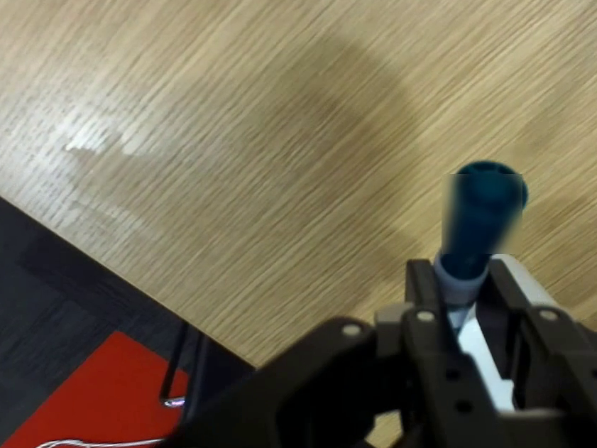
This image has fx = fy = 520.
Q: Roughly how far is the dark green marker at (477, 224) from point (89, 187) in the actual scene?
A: 0.291m
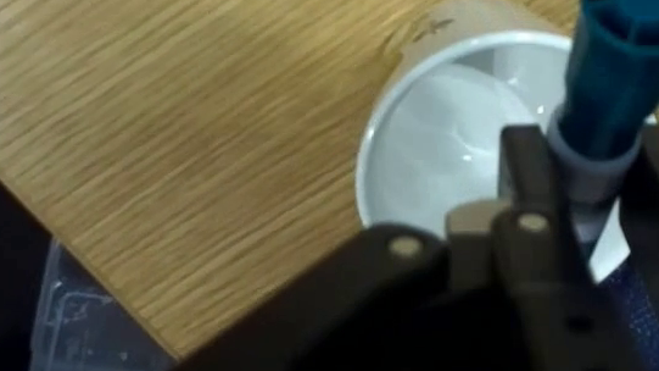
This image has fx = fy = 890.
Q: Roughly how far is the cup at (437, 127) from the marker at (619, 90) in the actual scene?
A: 0.142m
